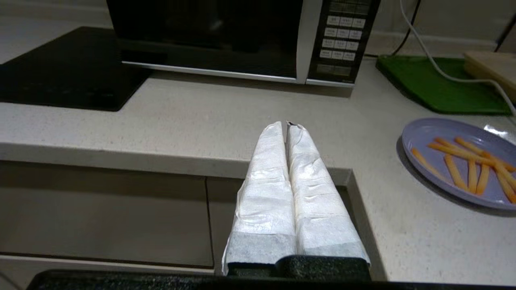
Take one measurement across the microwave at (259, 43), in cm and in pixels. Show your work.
True size ≈ 46.3 cm
Edges: (118, 43), (366, 43)
Size in the image = 366 - 118 = 248 px
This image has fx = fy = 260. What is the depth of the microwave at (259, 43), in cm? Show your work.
Depth = focal length * true size / size in the image = 260 * 46.3 / 248 = 48.5 cm
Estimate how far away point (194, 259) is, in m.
0.583
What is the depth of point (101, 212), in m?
0.475
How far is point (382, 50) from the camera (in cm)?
80.6
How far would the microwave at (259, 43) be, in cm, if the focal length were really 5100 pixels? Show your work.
Depth = focal length * true size / size in the image = 5100 * 46.3 / 248 = 952.1 cm
